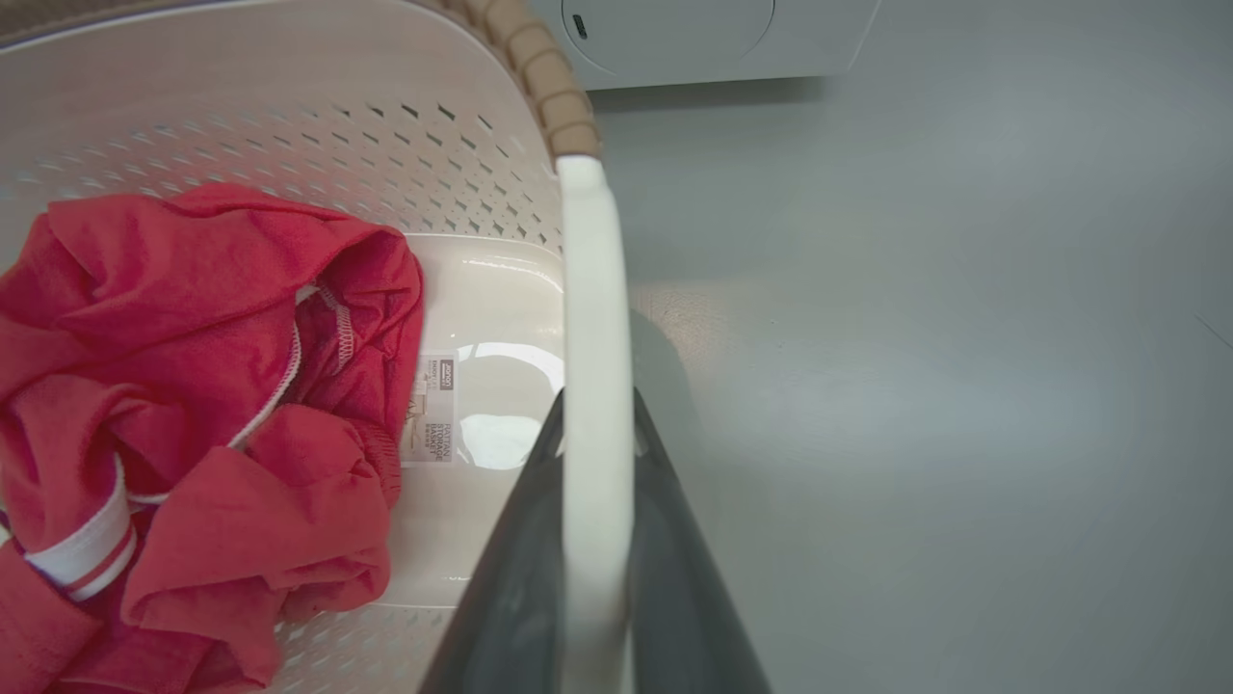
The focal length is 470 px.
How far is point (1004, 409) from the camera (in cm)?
22.9
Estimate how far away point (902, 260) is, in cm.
24.3
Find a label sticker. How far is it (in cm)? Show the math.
Location: (430, 430)
Edges: (429, 351), (429, 464)
Span in the image = 464 - 351 = 113 px
Actual span ≈ 5.5 cm
Depth = focal length * actual span / span in the image = 470 * 5.5 / 113 = 22.9 cm
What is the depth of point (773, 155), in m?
0.253
